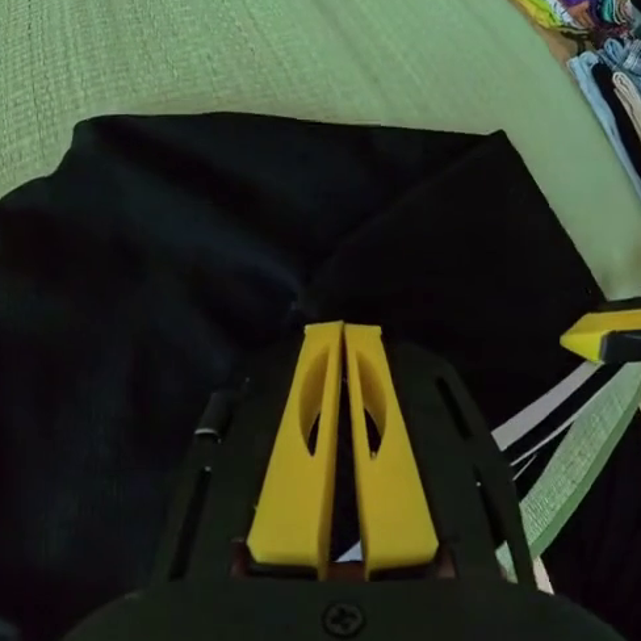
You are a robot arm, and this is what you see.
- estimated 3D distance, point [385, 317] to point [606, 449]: 10.6 inches
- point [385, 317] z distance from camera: 8.2 inches
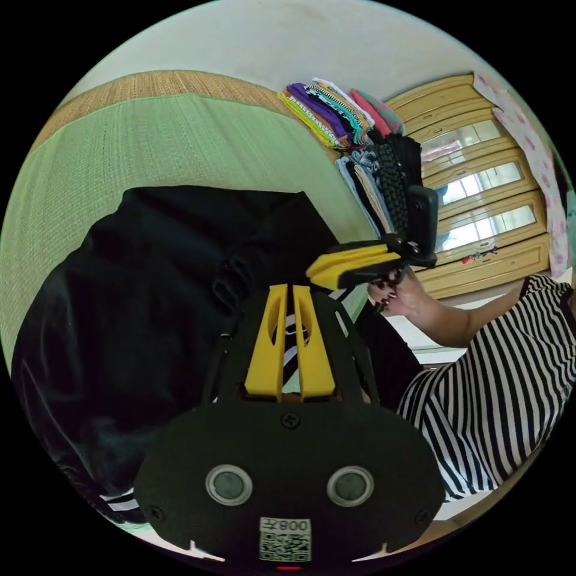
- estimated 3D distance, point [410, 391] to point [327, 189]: 23.4 inches
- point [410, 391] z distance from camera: 12.3 inches
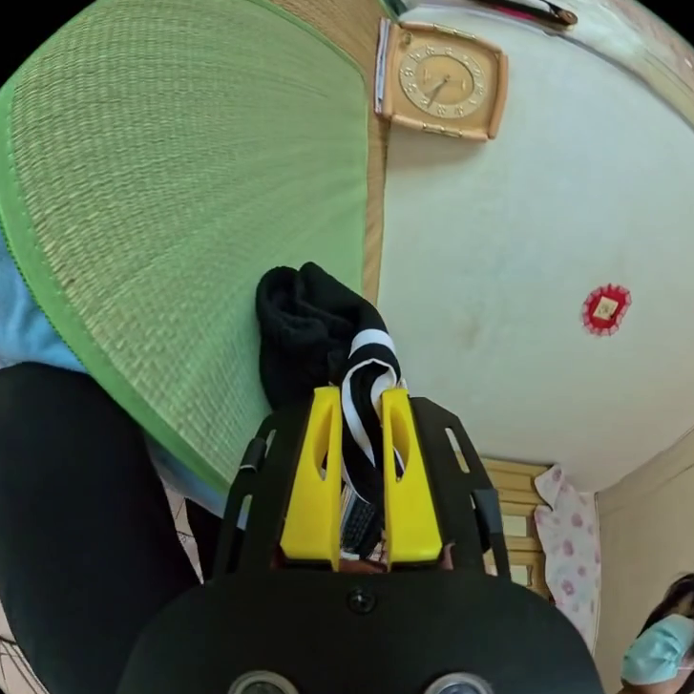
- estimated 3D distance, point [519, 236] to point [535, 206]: 5.3 inches
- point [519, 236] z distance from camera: 34.8 inches
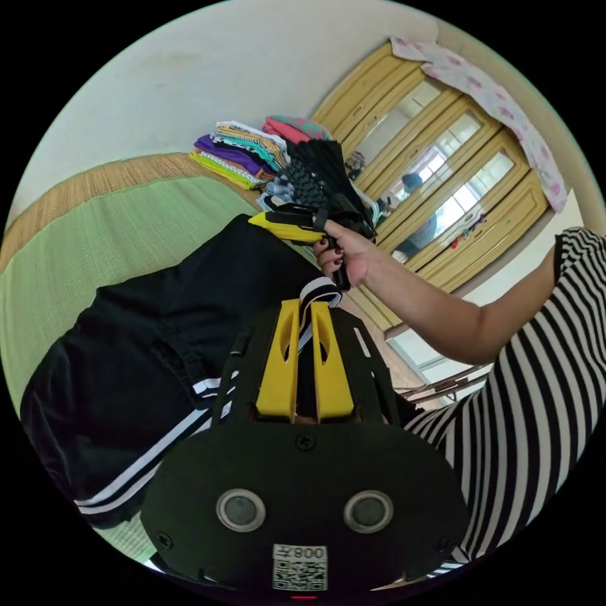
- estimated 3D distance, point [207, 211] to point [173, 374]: 17.8 inches
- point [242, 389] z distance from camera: 2.7 inches
